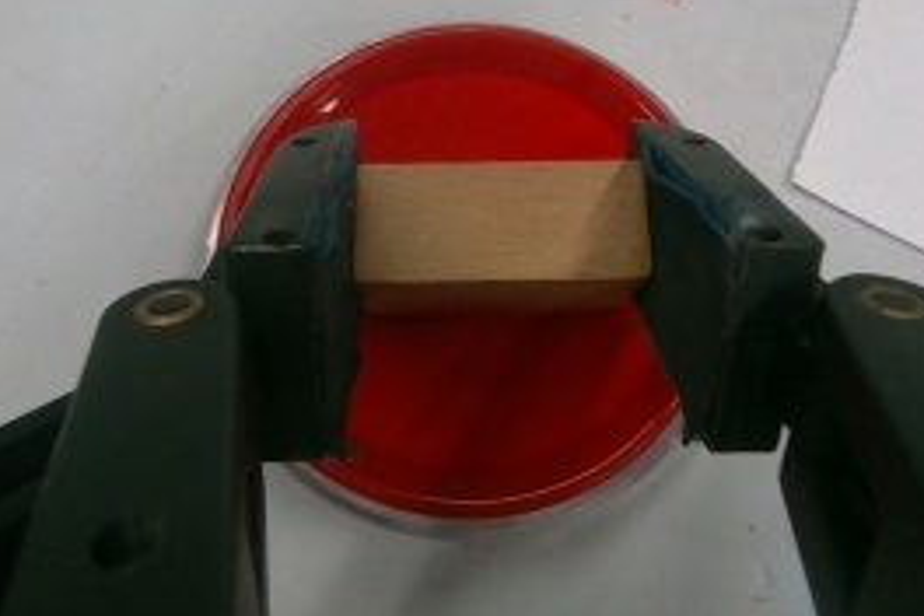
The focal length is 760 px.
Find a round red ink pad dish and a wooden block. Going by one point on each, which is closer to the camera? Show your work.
Round red ink pad dish: at (512, 407), depth ≈ 10.8 cm
Wooden block: at (512, 236), depth ≈ 8.4 cm
Comparison: 8.4 < 10.8
Closer: wooden block
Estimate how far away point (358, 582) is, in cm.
11.4
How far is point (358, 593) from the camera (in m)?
0.114
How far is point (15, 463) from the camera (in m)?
0.063
